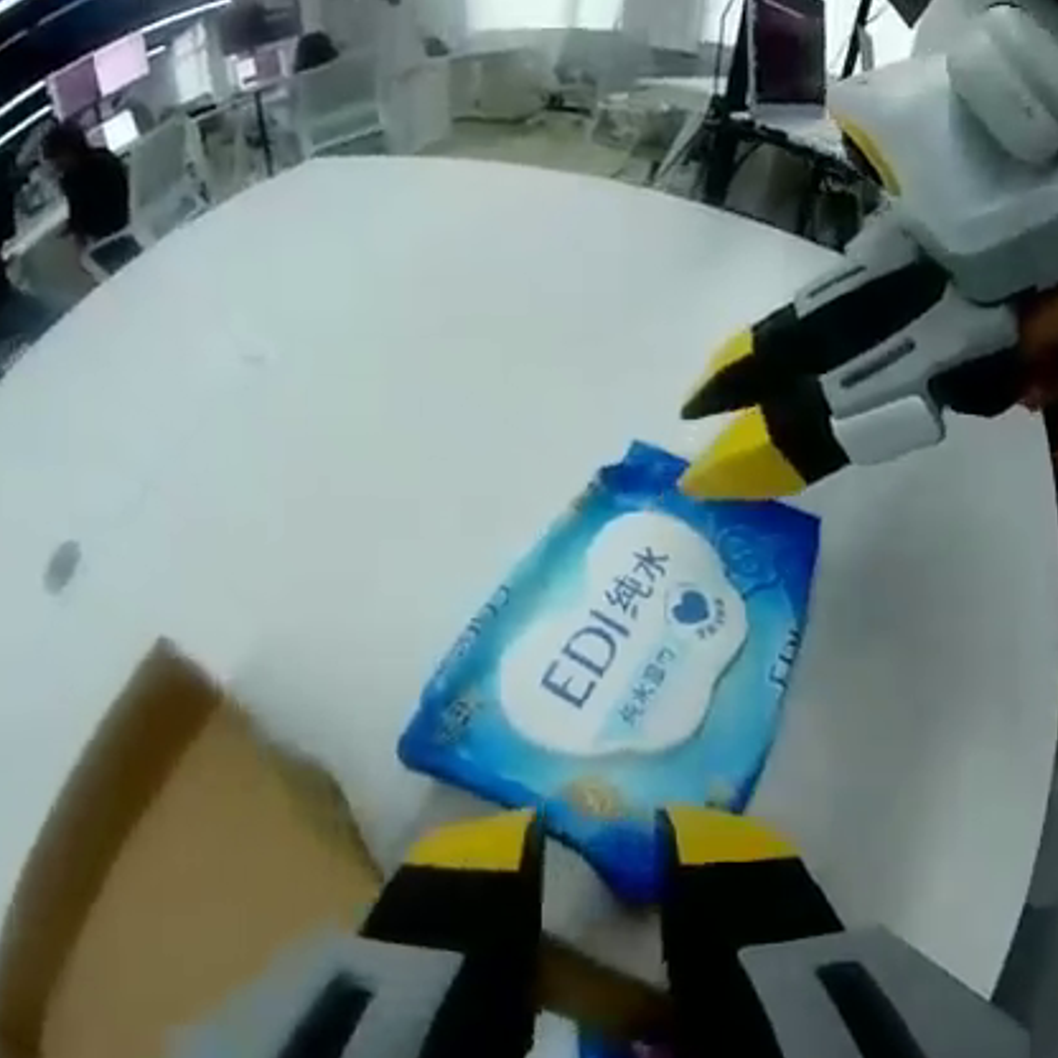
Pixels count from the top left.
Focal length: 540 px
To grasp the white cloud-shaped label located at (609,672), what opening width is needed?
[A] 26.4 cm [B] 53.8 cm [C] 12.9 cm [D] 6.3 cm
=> D
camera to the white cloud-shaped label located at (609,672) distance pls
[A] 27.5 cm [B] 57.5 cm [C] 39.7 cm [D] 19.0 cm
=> D
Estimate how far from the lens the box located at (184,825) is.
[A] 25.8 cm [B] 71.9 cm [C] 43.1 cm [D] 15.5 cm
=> D
